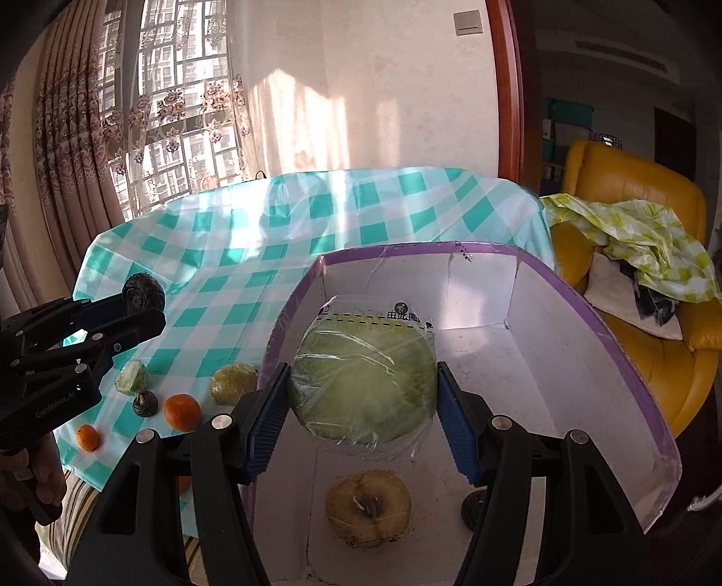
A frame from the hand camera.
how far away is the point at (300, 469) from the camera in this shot ~183 millimeters
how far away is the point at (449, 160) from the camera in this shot ~773 millimeters
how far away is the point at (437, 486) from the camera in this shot ~189 millimeters
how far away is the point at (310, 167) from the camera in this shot ~1108 millimeters
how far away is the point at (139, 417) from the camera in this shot ~249 millimeters
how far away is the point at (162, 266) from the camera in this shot ~523 millimeters
